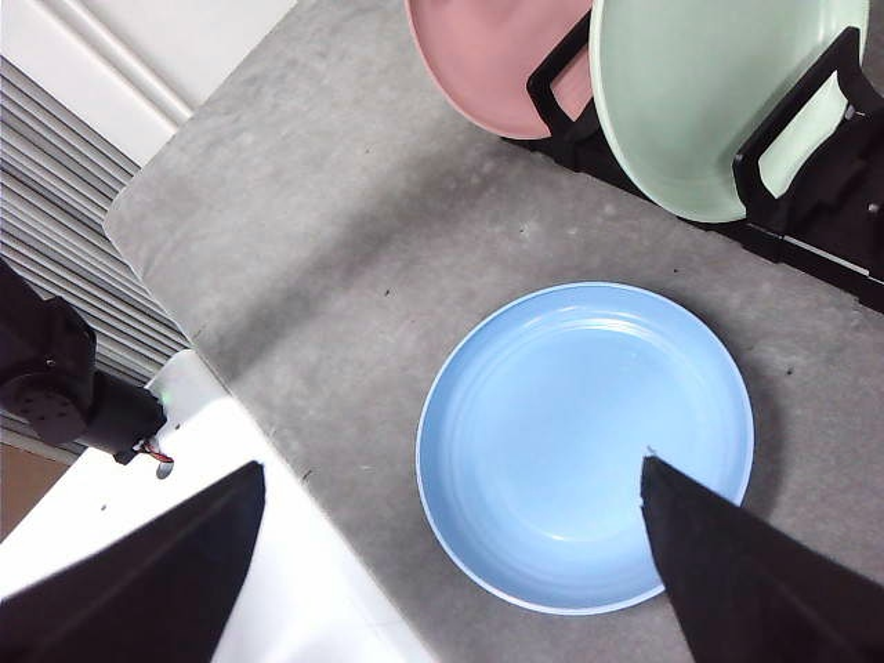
the pale green plate seen at [688, 72] depth from viewpoint:
35.9 cm
fingers to the pink plate seen at [479, 47] forward along the gripper's axis:
41.4 cm
end effector lateral offset to the pink plate seen at [479, 47]:
2.0 cm to the right
the pale green plate seen at [688, 72] in-plane TCP correction:
13.5 cm to the right / 8.0 cm up
the blue plate seen at [584, 376] lateral displacement from the gripper axis:
8.3 cm to the right
the black dish rack seen at [821, 228] forward separation from the gripper tips along the tool axis:
26.2 cm
the black dish rack seen at [821, 228] lateral offset from the gripper axis:
21.7 cm to the right
tool tip to the blue plate seen at [584, 376] along axis:
25.3 cm
